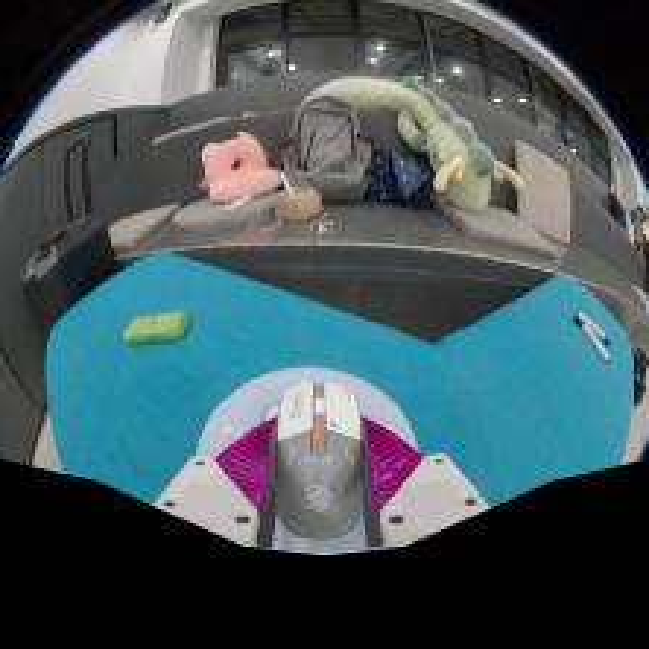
**Depth of the spot at column 334, row 133 from the viewer?
a: 1.13 m
b: 0.74 m**
b: 0.74 m

**0.8 m — is the spot at column 282, row 255 closer than that to the camera?
a: Yes
b: No**
a: Yes

**I want to know how far the spot at column 214, row 437 is from the camera.
a: 0.21 m
b: 0.32 m**
a: 0.21 m

**Would the spot at column 223, row 267 be farther from the viewpoint than the spot at column 369, row 194?
a: No
b: Yes**
a: No

**Work out how far the spot at column 419, row 369 is from the camera's viewpoint.
a: 0.14 m
b: 0.28 m**
b: 0.28 m

**What's the distance to the spot at column 472, row 191 from the camera position?
a: 0.31 m
b: 1.49 m
c: 3.26 m
d: 0.68 m**
d: 0.68 m

